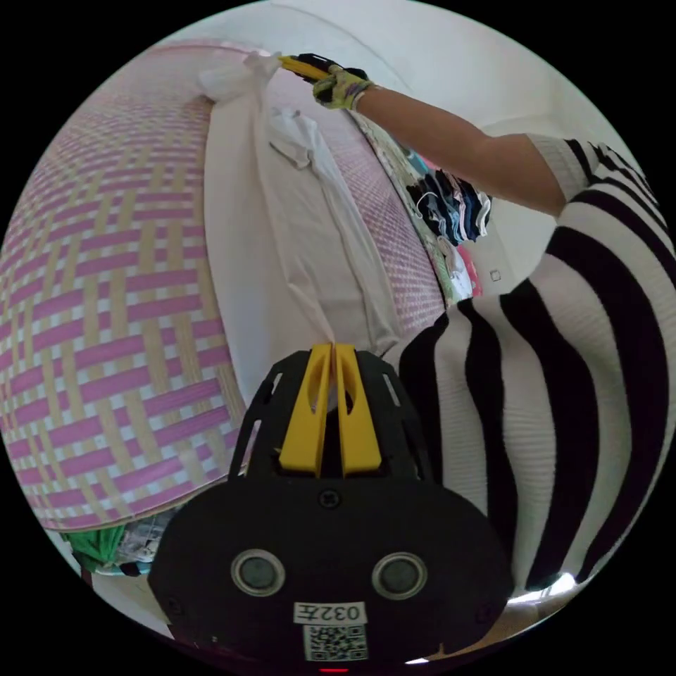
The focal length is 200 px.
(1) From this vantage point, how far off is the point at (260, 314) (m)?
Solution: 0.230 m
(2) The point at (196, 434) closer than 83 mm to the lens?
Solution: Nope
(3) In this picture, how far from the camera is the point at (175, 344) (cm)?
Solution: 15.5 cm
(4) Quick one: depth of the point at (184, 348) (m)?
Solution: 0.161 m
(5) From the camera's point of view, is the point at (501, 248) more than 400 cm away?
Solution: Nope
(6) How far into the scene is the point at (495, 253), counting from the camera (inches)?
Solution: 77.9 in
